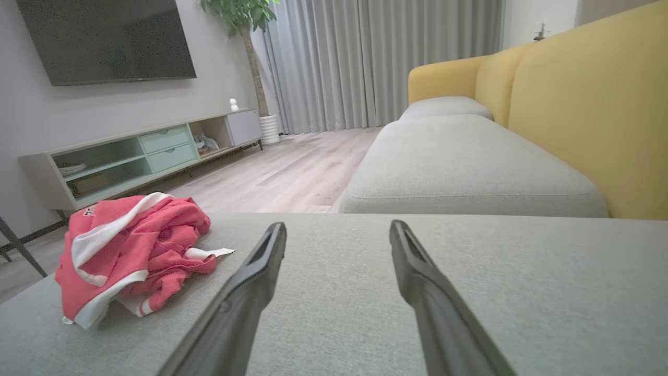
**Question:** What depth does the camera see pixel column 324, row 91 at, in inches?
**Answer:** 143.0 inches

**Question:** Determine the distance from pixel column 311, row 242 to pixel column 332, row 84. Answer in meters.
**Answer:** 3.665 meters

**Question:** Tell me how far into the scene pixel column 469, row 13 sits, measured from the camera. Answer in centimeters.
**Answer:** 277.5 centimeters

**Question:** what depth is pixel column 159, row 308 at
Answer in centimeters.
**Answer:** 27.2 centimeters

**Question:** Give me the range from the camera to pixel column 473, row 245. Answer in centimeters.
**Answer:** 30.5 centimeters

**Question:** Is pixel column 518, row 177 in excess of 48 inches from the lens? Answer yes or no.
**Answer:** no

